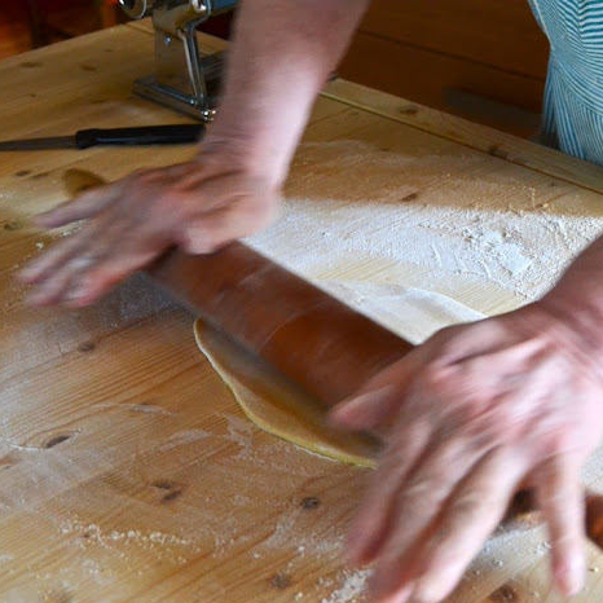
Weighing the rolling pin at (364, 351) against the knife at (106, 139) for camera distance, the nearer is the rolling pin.
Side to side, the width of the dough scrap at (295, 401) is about 14 cm.
